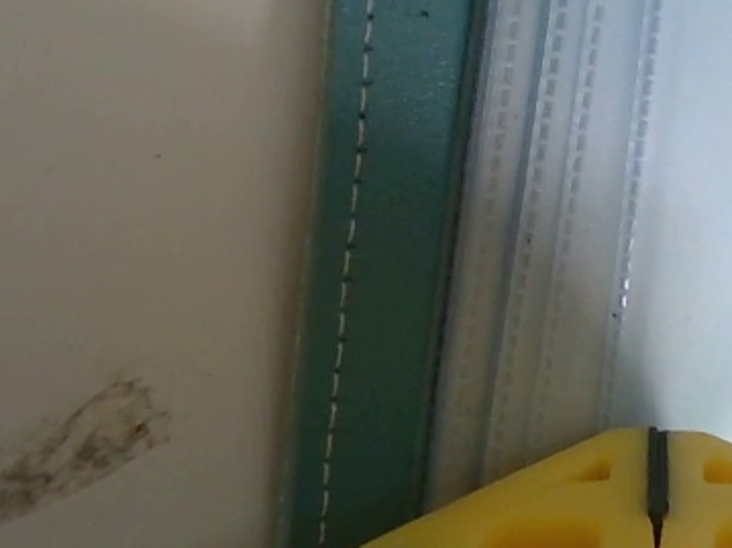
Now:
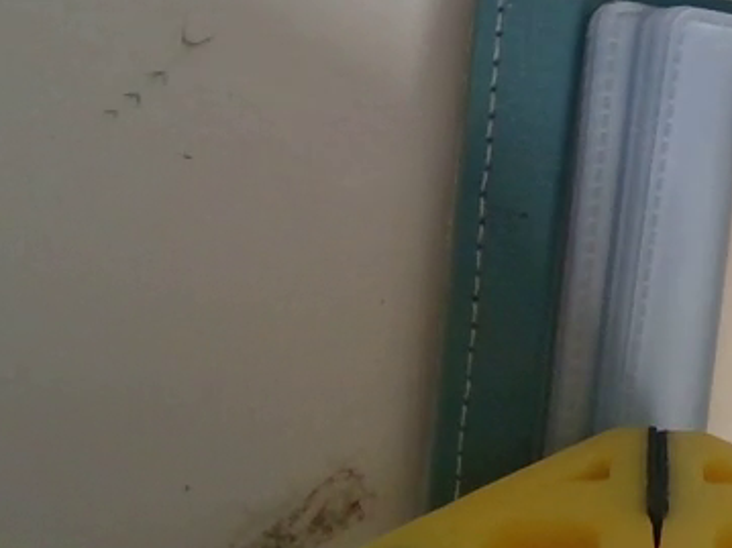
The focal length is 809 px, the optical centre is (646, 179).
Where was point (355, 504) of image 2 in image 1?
[141, 427]
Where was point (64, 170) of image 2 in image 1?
out of view
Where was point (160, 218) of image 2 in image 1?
out of view
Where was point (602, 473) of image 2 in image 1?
on the gripper
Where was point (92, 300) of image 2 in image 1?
out of view
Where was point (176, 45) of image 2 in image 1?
out of view
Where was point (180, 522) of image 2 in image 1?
out of view
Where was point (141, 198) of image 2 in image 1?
out of view
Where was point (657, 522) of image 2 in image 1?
on the gripper
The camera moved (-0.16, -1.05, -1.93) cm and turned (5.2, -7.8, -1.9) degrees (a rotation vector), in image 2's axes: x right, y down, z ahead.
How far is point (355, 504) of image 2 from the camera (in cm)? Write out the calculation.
In image 1: (141, 427)
Lens distortion: small
Without the rotation = (141, 427) rotated by (-5.2, 7.8, 1.9) degrees = (262, 474)
Disparity in x = 262 - 355 = -93 px
Pixels from centre = 262 - 646 = -384 px
Depth = (focal length · move right - pixels from centre · move ahead) / disparity = (809 · (-0.16) - (-384) · (-1.93)) / (-93) = (-129.44 - 741.12) / (-93) = -870.56 / (-93) = 9.4 cm
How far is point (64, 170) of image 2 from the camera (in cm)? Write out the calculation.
In image 1: out of view, so can't triangulate
Depth ≈ 7.6 cm
